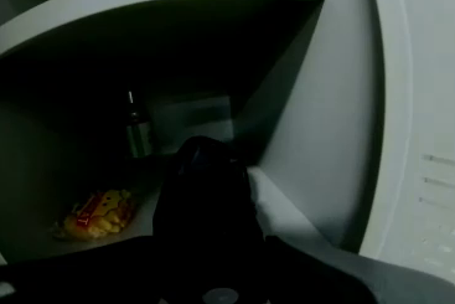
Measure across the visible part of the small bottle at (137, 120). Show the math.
Physical size ≈ 13.3 cm
Edges: (135, 99), (141, 158)
Size in pixels = sqrt((141 - 135)^2 + (158 - 99)^2) = 59 px
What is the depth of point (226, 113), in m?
0.451
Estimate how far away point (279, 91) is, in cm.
18.9
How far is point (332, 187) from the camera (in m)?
0.128
